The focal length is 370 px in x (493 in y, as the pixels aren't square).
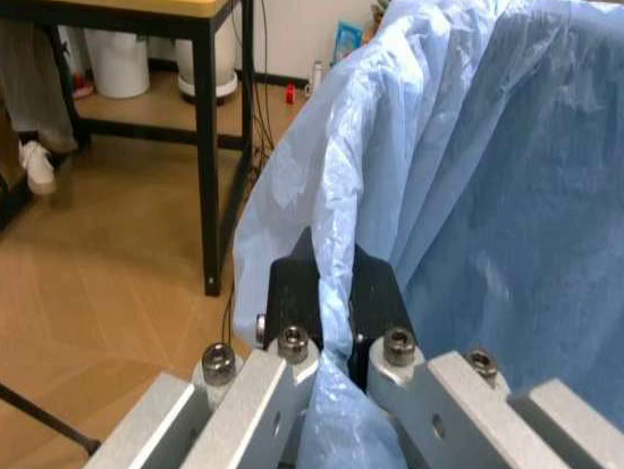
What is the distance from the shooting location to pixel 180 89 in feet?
7.835

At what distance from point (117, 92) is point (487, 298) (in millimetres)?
2633

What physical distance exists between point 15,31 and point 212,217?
0.956 metres

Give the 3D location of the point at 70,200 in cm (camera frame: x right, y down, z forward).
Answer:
(-109.4, -11.6, 162.2)

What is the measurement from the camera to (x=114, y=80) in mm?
2305

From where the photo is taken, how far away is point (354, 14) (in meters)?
2.568

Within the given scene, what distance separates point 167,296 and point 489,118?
131.0 centimetres

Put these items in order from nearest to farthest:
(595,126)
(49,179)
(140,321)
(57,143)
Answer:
(595,126)
(140,321)
(49,179)
(57,143)

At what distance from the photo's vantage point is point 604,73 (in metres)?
0.165

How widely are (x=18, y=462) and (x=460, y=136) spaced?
3.917 ft

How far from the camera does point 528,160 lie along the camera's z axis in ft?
0.608

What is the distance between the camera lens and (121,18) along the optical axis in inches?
36.97

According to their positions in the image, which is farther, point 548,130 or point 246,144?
point 246,144

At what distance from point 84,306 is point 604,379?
142.6 centimetres

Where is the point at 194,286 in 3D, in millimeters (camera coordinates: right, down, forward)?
(-441, 149, 1366)

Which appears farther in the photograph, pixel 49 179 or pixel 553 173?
pixel 49 179

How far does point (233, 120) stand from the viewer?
2.300 metres

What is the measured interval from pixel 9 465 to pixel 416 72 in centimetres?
121.2

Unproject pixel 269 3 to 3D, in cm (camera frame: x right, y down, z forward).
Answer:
(-29.1, -118.5, 255.3)

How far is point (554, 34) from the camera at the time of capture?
6.48 inches

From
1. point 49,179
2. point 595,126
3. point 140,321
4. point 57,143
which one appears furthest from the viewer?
point 57,143

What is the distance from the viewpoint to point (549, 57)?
168 millimetres
